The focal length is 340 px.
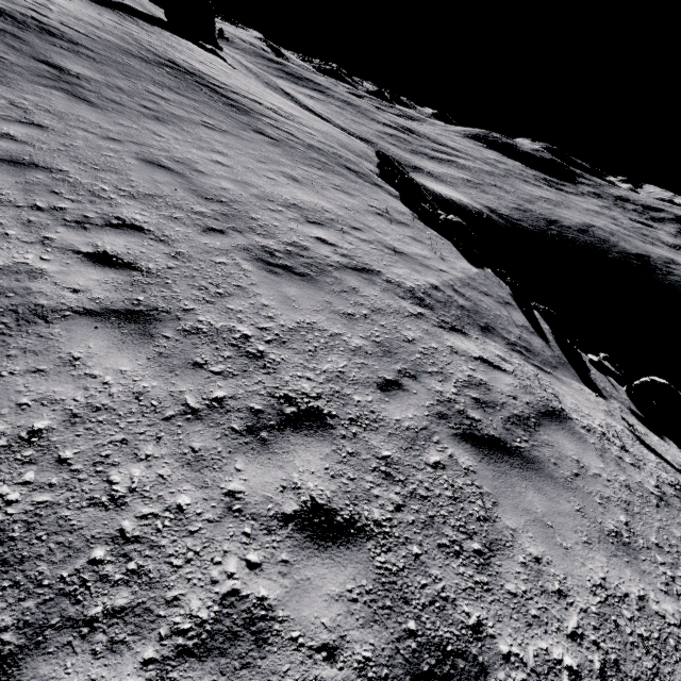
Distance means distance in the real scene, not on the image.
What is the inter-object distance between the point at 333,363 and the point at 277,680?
2876 millimetres

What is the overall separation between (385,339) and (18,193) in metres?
5.64

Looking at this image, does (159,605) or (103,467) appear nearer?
(159,605)

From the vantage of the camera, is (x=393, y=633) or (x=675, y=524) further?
(x=675, y=524)

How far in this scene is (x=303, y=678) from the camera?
6.53 ft

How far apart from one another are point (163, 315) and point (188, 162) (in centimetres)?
601

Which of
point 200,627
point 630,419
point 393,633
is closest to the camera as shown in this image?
point 200,627

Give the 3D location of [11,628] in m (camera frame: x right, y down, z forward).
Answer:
(-1.71, 1.49, 1.77)

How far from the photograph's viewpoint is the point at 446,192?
61531 millimetres

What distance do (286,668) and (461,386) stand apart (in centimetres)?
371

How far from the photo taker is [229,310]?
4395 millimetres

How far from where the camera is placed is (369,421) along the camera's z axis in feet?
12.2

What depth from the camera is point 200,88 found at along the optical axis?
15930 millimetres

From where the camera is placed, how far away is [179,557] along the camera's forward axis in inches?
87.9

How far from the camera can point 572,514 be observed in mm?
3695

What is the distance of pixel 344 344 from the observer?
4664 mm

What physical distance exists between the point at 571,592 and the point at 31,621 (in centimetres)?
392

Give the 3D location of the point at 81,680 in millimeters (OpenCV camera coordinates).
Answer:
(-1303, 1710, 1713)

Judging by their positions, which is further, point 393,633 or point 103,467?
point 103,467

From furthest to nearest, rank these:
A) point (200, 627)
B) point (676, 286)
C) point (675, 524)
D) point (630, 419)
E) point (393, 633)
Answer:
point (676, 286) → point (630, 419) → point (675, 524) → point (393, 633) → point (200, 627)

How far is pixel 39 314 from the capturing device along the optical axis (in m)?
3.35

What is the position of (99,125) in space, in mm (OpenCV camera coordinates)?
(-5618, -5023, 7938)

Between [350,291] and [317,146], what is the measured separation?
13.2 m
